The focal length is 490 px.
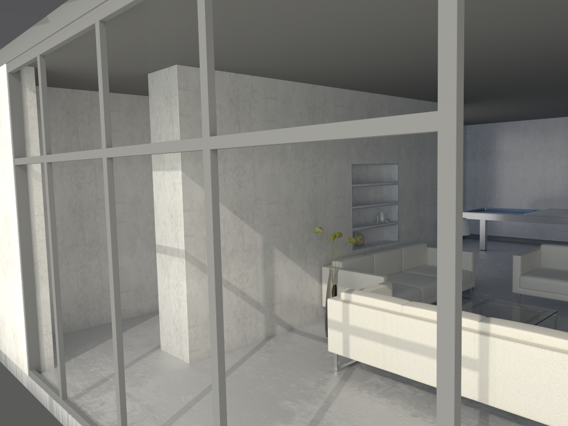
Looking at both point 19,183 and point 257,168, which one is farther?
point 257,168

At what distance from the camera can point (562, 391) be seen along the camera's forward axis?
2.71 meters

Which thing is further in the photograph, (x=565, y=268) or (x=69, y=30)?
(x=565, y=268)

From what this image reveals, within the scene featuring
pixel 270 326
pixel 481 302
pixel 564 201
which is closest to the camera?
pixel 270 326

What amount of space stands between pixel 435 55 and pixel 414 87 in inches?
62.9

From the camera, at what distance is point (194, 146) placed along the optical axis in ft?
6.57

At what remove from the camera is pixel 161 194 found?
4.32 meters

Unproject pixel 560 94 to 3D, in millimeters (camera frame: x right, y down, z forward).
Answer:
(3520, -1508, 6262)

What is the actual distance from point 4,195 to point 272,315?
2.61 m

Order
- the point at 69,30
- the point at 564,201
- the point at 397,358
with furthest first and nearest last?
the point at 564,201
the point at 397,358
the point at 69,30

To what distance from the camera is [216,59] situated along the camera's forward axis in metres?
3.82

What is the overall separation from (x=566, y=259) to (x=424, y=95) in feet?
8.38

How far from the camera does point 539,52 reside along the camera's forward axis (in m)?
3.88

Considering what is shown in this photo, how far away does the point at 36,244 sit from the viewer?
4.03m

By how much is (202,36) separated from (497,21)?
79.0 inches

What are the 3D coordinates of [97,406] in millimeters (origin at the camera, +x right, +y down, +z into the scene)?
(-1314, 1365, 3463)

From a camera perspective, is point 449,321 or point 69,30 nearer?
point 449,321

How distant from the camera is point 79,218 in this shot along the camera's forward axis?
512 centimetres

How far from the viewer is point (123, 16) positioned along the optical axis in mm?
2736

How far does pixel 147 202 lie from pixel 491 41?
3.89 meters

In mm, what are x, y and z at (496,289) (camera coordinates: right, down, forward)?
(2786, 1001, 6459)

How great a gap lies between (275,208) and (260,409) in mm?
2003

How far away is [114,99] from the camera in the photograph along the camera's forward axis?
5.33m
